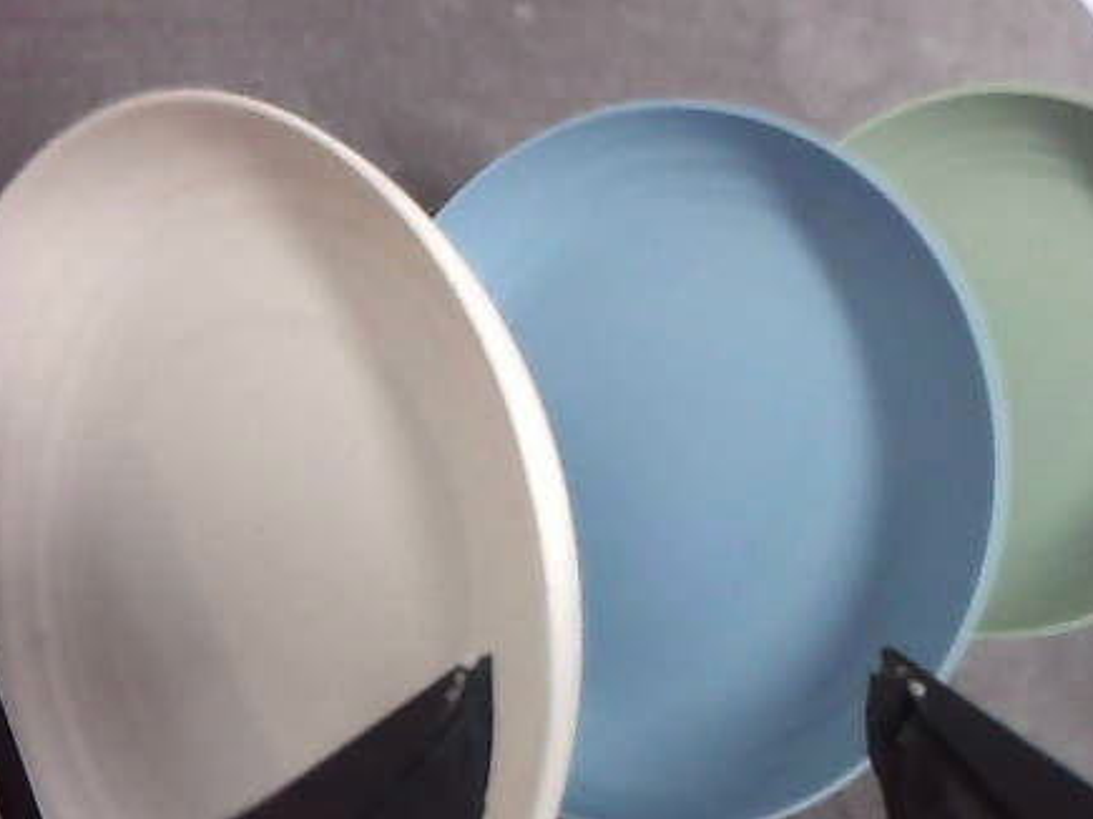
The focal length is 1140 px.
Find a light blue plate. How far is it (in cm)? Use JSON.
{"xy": [747, 335], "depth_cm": 33.2}
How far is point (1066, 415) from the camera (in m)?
0.418
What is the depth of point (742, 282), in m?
0.332
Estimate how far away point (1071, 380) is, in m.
0.419
